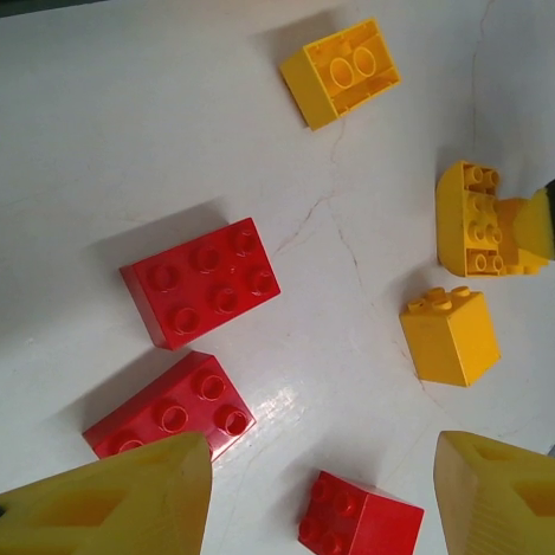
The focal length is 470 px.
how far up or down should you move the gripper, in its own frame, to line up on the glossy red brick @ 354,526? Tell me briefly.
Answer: Shift 3.7 inches down.
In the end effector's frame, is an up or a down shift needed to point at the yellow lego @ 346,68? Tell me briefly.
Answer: It's up.
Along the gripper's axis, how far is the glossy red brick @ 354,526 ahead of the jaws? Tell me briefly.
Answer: Approximately 2.2 inches.
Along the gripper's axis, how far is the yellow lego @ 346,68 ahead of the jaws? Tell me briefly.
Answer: Approximately 6.1 inches.
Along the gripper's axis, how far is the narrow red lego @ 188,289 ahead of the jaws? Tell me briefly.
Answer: Approximately 2.9 inches.
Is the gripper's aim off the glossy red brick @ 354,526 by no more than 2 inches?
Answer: No.
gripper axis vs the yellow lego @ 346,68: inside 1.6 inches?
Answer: No.
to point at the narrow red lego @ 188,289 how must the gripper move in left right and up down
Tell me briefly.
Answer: Just 1.8 inches to the left and 0.0 inches up.
